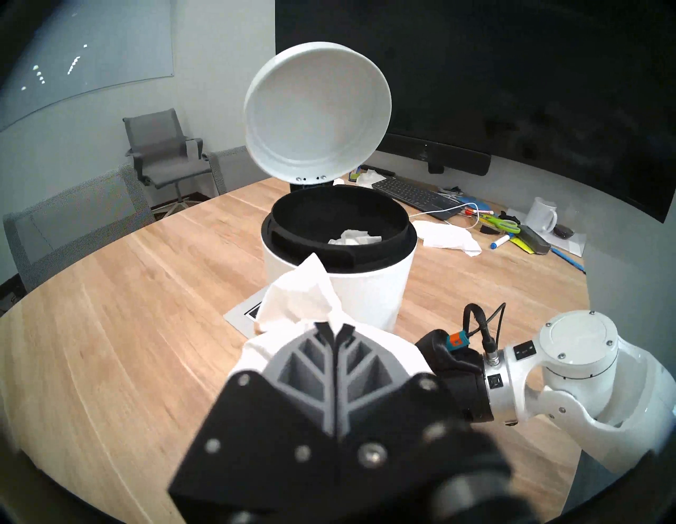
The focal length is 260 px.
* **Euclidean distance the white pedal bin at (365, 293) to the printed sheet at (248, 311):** 12.4 inches
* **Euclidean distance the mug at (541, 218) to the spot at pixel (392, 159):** 26.4 inches
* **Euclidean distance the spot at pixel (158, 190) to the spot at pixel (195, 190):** 14.9 inches
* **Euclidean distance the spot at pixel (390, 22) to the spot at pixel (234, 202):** 33.1 inches
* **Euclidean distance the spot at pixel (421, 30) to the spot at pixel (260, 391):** 42.5 inches
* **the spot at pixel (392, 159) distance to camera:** 46.5 inches
